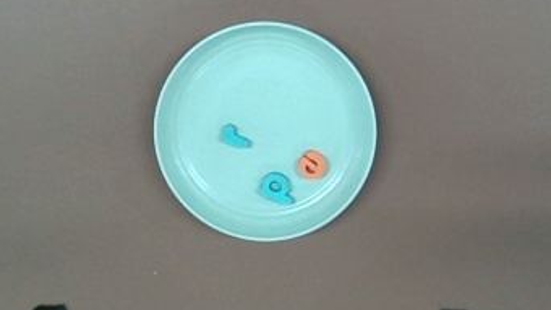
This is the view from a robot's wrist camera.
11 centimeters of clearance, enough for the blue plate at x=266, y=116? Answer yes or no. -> no
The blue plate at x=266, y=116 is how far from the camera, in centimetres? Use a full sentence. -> Seen from the camera, the blue plate at x=266, y=116 lies at a depth of 57.8 centimeters.
